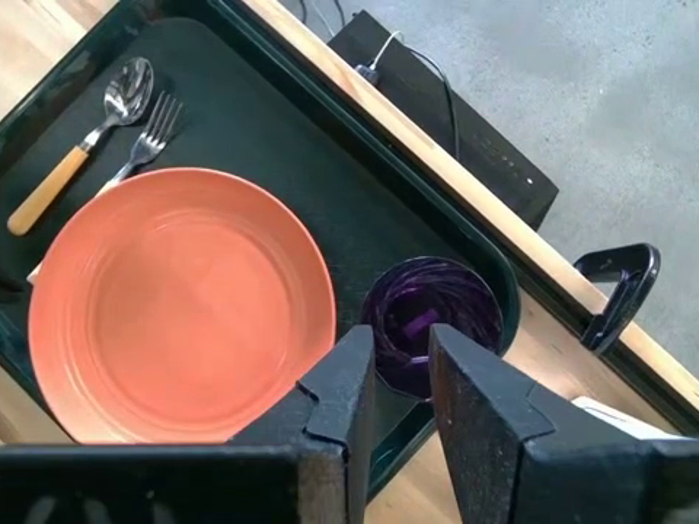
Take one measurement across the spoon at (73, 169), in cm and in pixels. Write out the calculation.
Real span ≈ 18.8 cm
Endpoints: (25, 234), (151, 64)
Span in the image = √((151 − 25)² + (234 − 64)²) = 212 px
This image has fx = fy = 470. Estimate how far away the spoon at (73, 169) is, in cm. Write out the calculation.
Depth = focal length × real span / span in the image = 470 × 18.8 / 212 = 41.7 cm
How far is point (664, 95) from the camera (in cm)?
129.1
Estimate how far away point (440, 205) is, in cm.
39.5
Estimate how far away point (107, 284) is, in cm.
40.5
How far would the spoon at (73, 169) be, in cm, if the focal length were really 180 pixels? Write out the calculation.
Depth = focal length × real span / span in the image = 180 × 18.8 / 212 = 16.0 cm
